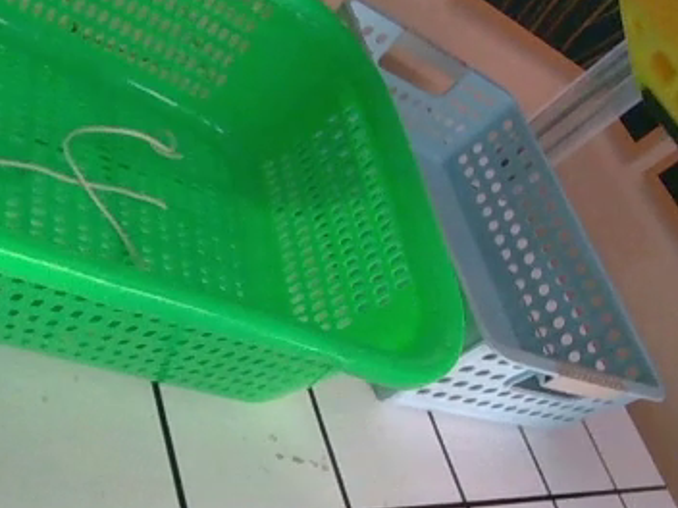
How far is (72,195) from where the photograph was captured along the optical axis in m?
0.360

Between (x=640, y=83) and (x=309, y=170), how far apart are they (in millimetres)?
227

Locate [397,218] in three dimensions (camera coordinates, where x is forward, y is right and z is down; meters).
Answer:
(0.390, 0.029, -0.017)

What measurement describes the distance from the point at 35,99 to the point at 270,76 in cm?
14.1

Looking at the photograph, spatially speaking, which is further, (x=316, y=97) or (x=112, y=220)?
(x=316, y=97)

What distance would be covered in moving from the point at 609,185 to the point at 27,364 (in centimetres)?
66.7

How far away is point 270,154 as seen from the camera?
46.9cm

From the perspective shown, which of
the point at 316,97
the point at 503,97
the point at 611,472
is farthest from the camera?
the point at 503,97

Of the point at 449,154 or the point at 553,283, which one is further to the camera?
the point at 449,154

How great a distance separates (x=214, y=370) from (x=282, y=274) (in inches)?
4.78

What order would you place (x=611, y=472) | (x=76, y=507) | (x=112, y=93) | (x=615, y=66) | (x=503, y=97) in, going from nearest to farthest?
(x=76, y=507)
(x=112, y=93)
(x=611, y=472)
(x=503, y=97)
(x=615, y=66)

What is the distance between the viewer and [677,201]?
0.769m

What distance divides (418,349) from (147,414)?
0.120 m

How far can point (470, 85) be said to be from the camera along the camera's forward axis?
2.129 feet

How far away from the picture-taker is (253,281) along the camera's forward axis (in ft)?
1.370

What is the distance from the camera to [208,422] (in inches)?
13.46

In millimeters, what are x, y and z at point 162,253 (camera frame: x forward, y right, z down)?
(382, -90, -1)

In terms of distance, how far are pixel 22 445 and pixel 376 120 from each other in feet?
0.841

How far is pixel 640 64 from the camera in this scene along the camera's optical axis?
240 millimetres

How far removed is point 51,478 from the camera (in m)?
0.271

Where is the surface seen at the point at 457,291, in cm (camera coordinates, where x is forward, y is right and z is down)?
(36.1, 5.4, 1.8)

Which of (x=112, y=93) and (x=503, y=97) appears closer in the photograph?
(x=112, y=93)

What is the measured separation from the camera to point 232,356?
0.971 ft
